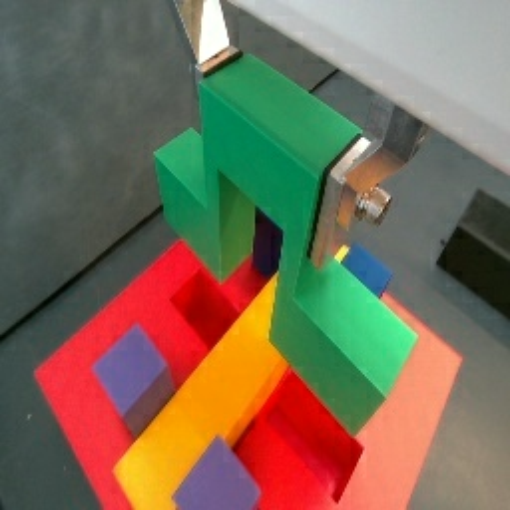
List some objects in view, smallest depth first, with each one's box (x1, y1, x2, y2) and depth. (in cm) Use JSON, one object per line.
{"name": "purple block", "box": [173, 436, 261, 510], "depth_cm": 14.6}
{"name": "purple block", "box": [94, 325, 175, 436], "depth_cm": 17.0}
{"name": "yellow block", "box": [114, 279, 287, 510], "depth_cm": 19.5}
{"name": "red board", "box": [36, 243, 265, 508], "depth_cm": 20.9}
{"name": "blue block", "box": [343, 243, 392, 297], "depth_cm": 21.3}
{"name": "red board", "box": [237, 297, 460, 510], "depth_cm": 24.0}
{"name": "black block", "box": [438, 189, 510, 319], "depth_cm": 31.8}

